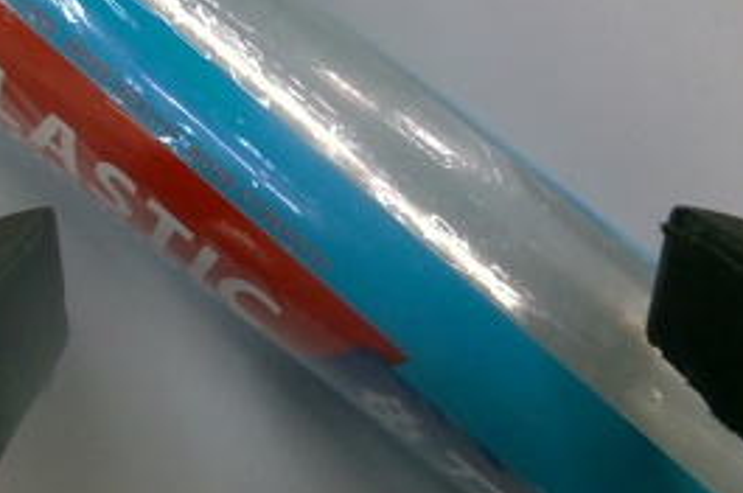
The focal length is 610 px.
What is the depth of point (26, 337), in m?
0.081
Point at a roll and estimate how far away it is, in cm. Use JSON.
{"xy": [267, 203], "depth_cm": 11.1}
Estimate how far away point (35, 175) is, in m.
0.148
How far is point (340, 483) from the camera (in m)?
0.138
